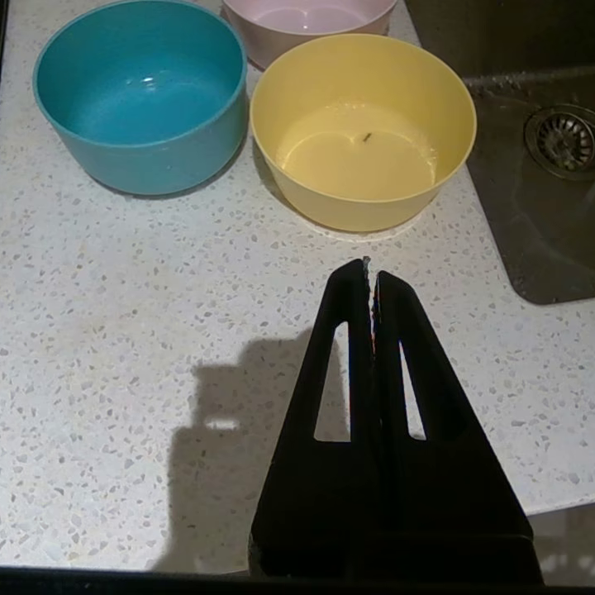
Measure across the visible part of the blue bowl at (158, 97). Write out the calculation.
True size ~ 11.2 cm
Endpoints: (35, 97), (246, 97)
Apparent size = 246 - 35 = 211 px
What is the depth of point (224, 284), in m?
0.300
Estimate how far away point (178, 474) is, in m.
0.253
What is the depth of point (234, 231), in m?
0.315
